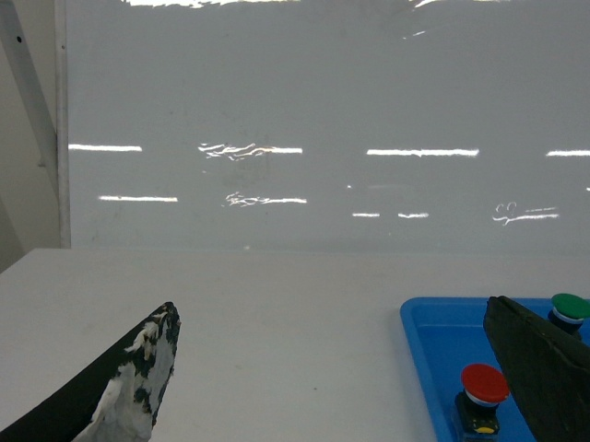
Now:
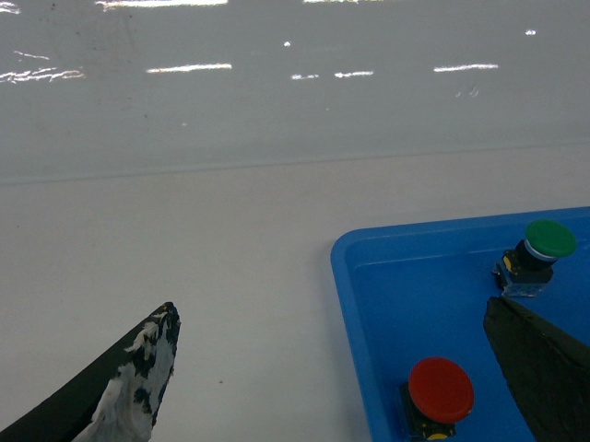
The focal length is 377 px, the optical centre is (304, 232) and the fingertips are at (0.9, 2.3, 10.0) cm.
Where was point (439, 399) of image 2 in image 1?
[483, 388]
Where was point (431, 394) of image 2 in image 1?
[478, 384]
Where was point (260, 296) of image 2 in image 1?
[345, 338]
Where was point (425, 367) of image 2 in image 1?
[472, 369]
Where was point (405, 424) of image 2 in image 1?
[460, 426]
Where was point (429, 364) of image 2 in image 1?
[474, 367]
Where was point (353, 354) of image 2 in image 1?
[419, 373]
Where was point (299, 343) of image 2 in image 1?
[375, 371]
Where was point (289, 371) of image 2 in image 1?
[367, 389]
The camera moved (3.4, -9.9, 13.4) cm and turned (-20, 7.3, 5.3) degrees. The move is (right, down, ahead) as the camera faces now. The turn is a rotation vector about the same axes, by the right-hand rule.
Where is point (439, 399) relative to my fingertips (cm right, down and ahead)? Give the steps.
Same point in image 1: (483, 388)
Lens distortion: small
Without the rotation = (483, 388) rotated by (20, -7.3, -5.3) degrees = (423, 232)
Shift in y = 232 - 399 = -167 px
Pixels from centre = 232 - 232 = 0 px
Depth = (focal length × move down - pixels from centre × move ahead) / shift = (377 × (-9.9) - 0 × 13.4) / (-167) = (-3732.3 - 0) / (-167) = -3732.3 / (-167) = 22.3 cm
Right of the camera = (x - centre x) × depth / focal length = (439 - 304) × 22.3 / 377 = 8.0 cm
Down from the camera = (y - centre y) × depth / focal length = (399 - 232) × 22.3 / 377 = 9.9 cm
Offset = (right, down, depth) - fingertips = (8.0, 9.9, 22.3) - (0.9, 2.3, 10.0) = (7.1, 7.6, 12.3) cm
Is that point where the fingertips would close? no
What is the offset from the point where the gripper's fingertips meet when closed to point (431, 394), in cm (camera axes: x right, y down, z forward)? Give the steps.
Same point in image 1: (478, 384)
Lens distortion: small
Without the rotation = (478, 384) rotated by (20, -7.3, -5.3) degrees = (419, 229)
Shift in y = 229 - 394 = -165 px
Pixels from centre = 229 - 232 = -3 px
Depth = (focal length × move down - pixels from centre × move ahead) / shift = (377 × (-9.9) - (-3) × 13.4) / (-165) = (-3732.3 - (-40.2)) / (-165) = -3692.1 / (-165) = 22.4 cm
Right of the camera = (x - centre x) × depth / focal length = (431 - 304) × 22.4 / 377 = 7.5 cm
Down from the camera = (y - centre y) × depth / focal length = (394 - 232) × 22.4 / 377 = 9.6 cm
Offset = (right, down, depth) - fingertips = (7.5, 9.6, 22.4) - (0.9, 2.3, 10.0) = (6.6, 7.3, 12.4) cm
Is that point where the fingertips would close? no
